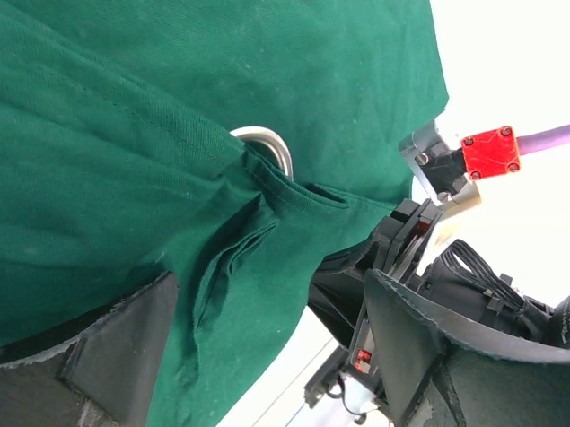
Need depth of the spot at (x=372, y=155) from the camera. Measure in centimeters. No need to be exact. The depth is 31 centimeters.
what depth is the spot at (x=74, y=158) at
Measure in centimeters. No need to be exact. Maybe 9 centimeters.
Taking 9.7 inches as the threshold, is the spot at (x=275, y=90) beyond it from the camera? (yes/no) No
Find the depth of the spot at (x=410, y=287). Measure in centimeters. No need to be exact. Looks like 18 centimeters.
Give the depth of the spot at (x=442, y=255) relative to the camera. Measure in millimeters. About 195 millimeters from the camera.
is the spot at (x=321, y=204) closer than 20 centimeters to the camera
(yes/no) Yes
